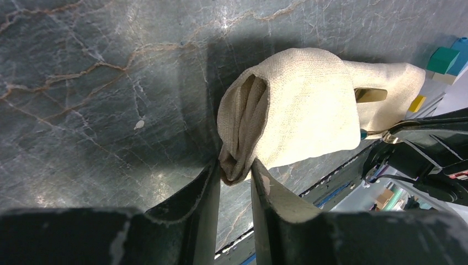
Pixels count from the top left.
Is the teal cube near column 444, row 57 on the left or right of the gripper as seen in the photo?
A. right
B. left
Answer: A
Advance the TCP 300 mm along its approach direction: would it remain short of the teal cube near column 444, row 57?
A. Yes
B. No
Answer: B
